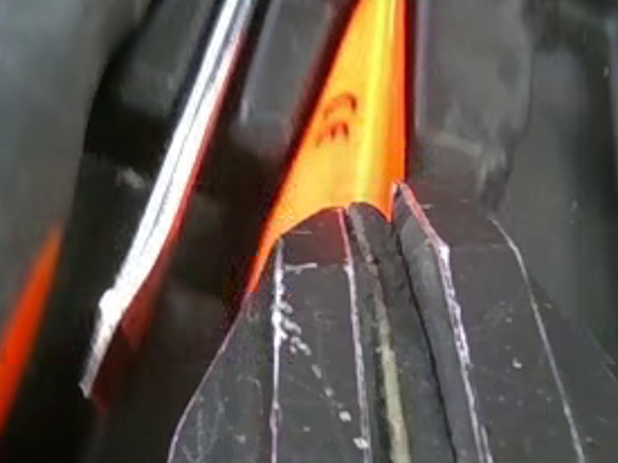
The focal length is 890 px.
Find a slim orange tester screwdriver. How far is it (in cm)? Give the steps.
Position in the image: (344, 104)
Edge pixels: (322, 90), (410, 124)
Size in pixels = sqrt((410 - 322)**2 + (124 - 90)**2) = 94 px
Actual size ~ 1.3 cm
Distance from the camera = focal length * actual size / size in pixels = 890 * 1.3 / 94 = 12.3 cm
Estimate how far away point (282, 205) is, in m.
0.12
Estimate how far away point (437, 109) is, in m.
0.12
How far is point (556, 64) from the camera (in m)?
0.17
